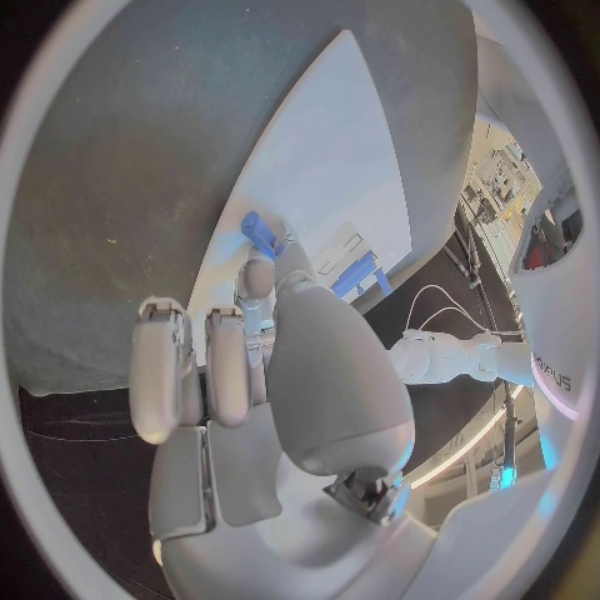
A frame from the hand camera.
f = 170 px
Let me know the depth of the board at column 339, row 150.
About 0.091 m

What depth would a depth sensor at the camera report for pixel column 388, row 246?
About 0.251 m

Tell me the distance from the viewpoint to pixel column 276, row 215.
About 0.113 m

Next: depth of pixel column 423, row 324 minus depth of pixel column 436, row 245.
About 0.148 m

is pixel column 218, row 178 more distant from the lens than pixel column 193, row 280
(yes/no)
No

